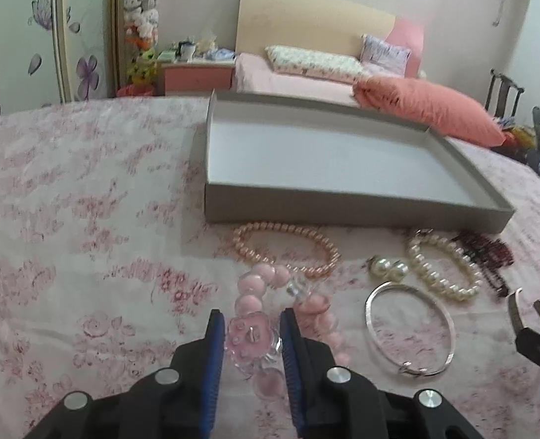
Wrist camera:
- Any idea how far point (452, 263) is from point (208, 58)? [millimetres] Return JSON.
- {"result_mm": 1954}
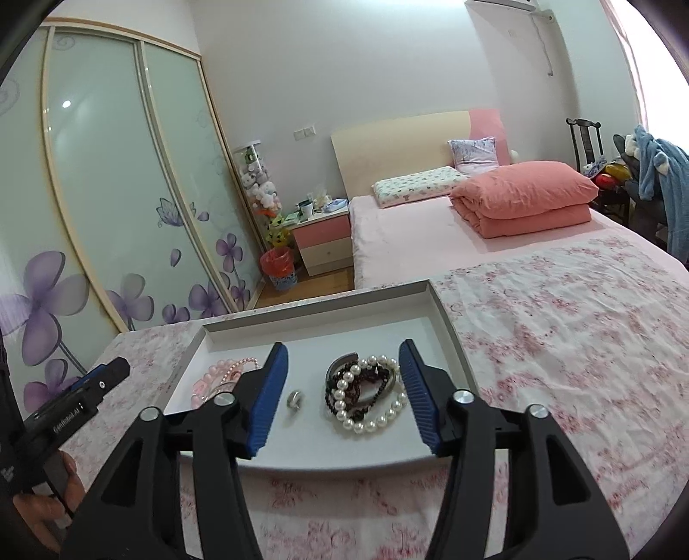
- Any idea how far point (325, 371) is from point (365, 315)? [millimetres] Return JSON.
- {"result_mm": 87}
